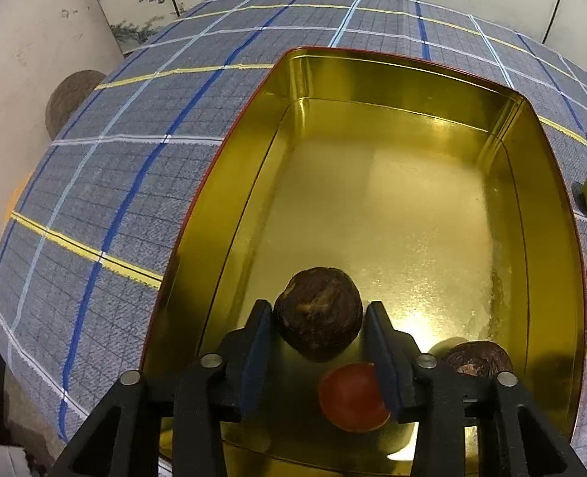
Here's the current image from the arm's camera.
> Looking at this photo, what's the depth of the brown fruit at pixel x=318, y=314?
10.5 centimeters
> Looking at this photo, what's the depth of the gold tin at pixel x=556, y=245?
9.6 centimeters
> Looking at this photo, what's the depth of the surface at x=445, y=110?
17.0 centimeters
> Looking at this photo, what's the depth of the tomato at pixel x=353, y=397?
8.9 centimeters
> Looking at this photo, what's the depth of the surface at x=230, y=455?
10.5 centimeters
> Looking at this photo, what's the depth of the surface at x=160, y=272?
15.3 centimeters
